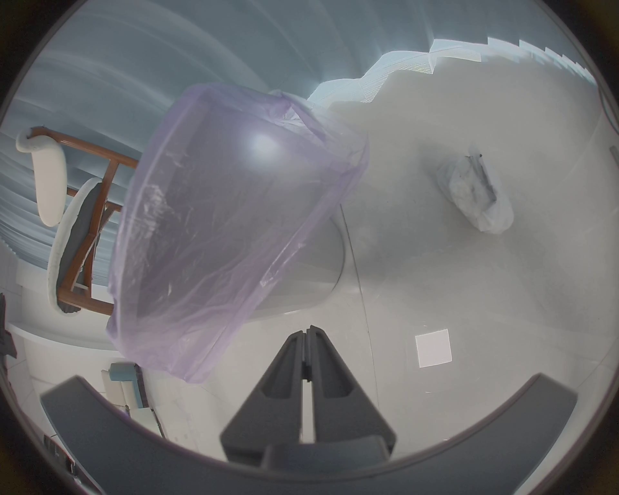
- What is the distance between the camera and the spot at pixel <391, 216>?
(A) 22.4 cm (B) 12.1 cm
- A
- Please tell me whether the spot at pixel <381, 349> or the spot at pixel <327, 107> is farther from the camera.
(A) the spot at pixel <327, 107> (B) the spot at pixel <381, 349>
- A
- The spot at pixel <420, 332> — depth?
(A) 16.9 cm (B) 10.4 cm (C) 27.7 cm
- A
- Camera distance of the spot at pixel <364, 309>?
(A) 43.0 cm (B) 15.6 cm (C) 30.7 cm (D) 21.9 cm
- D
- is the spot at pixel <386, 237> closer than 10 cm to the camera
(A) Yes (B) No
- B
